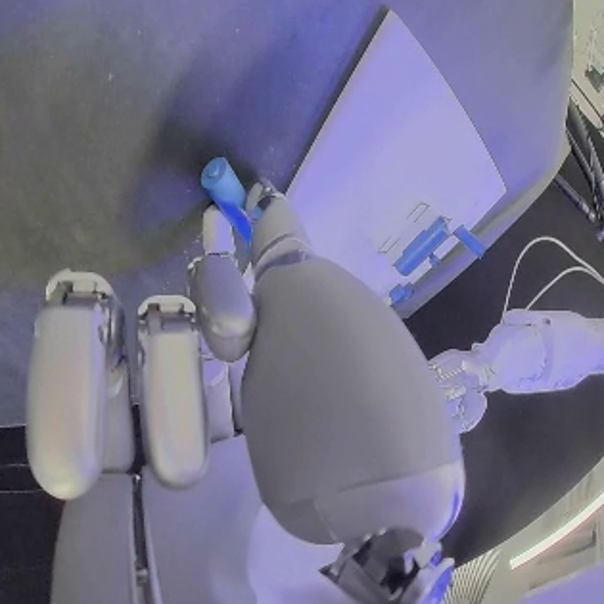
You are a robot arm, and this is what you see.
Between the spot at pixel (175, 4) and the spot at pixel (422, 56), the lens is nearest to the spot at pixel (175, 4).
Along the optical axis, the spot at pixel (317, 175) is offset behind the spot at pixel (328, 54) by 49 mm.
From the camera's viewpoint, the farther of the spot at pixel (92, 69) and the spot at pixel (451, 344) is the spot at pixel (451, 344).
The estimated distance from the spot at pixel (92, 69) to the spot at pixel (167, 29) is 27 mm.
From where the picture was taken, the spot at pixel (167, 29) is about 57 mm away.
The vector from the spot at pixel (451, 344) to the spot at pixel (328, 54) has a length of 904 mm.
